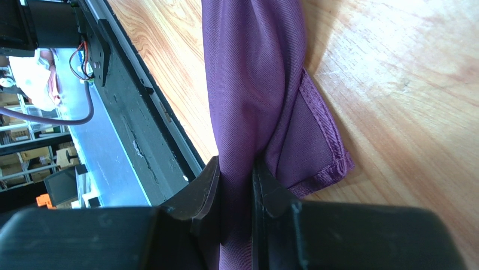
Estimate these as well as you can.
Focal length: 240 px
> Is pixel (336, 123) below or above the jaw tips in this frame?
Above.
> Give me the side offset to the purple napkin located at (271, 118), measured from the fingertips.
Right: 0.7 in.
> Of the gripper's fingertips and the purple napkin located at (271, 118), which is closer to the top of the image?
The purple napkin located at (271, 118).
